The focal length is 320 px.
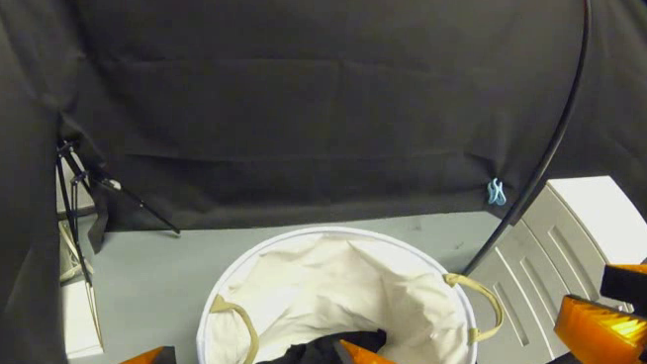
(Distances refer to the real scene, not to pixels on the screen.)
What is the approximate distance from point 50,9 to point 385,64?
85.9 cm

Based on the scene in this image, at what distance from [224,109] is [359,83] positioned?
0.362m

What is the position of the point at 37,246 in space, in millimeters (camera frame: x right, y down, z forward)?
(-717, 173, 542)

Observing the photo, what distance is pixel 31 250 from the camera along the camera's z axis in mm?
518

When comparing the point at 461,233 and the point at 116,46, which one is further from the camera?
the point at 461,233

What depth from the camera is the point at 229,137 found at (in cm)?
83.4

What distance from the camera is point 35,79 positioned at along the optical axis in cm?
47.1

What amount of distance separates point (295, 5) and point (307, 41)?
0.106 metres

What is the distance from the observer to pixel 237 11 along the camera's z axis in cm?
61.0

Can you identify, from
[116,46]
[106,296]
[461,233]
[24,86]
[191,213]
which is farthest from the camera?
[461,233]

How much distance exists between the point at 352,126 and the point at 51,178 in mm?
843

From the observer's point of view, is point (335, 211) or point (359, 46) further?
point (335, 211)

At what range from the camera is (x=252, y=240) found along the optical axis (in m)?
1.029

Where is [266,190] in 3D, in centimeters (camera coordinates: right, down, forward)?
(-18.0, 3.0, 99.2)

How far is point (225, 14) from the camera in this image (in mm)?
607

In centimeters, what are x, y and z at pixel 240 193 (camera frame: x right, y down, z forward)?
(-26.1, 4.0, 97.8)

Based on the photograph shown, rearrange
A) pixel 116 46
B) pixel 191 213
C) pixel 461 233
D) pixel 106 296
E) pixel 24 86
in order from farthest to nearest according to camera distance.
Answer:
pixel 461 233 > pixel 191 213 > pixel 106 296 > pixel 116 46 > pixel 24 86

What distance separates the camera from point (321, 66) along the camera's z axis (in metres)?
0.747

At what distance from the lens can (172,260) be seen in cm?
89.6

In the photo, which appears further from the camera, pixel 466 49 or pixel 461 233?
pixel 461 233

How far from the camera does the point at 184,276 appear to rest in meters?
0.864

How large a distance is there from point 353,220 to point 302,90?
0.600 metres

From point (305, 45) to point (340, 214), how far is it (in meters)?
0.677
